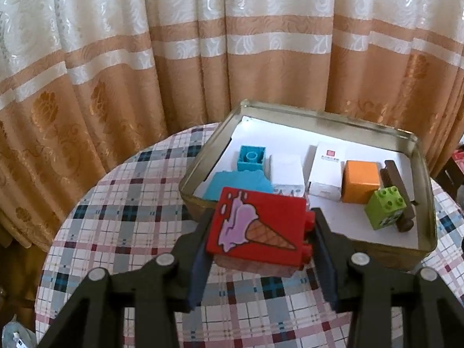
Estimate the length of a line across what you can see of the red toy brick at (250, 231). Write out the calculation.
Physical span ≈ 3.8 cm
Edge pixels: (210, 225), (303, 239)
Span in the image = √((303 - 210)² + (239 - 225)²) = 94 px
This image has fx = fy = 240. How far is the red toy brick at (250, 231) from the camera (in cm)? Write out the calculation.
Depth = focal length × physical span / span in the image = 240 × 3.8 / 94 = 9.7 cm
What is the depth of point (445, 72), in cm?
46.8
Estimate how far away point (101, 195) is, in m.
0.281
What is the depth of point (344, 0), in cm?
36.5
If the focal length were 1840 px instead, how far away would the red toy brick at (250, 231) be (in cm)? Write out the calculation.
Depth = focal length × physical span / span in the image = 1840 × 3.8 / 94 = 74.4 cm
